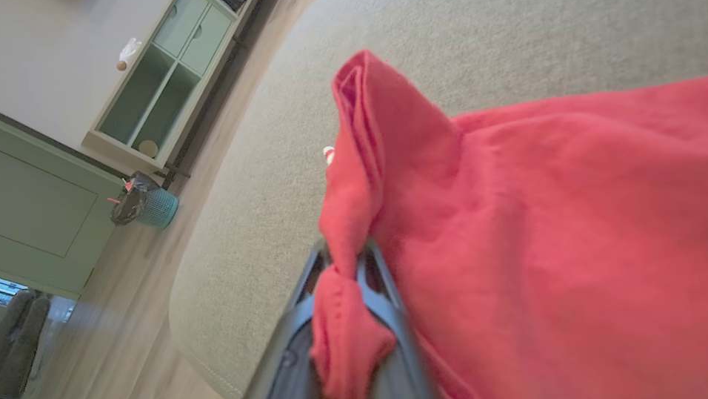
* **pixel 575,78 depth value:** 14 cm
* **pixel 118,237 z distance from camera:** 246 cm
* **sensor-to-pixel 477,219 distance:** 11 cm
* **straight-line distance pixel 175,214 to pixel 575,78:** 192 cm
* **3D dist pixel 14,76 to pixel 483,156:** 240 cm
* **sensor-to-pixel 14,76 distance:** 170 cm
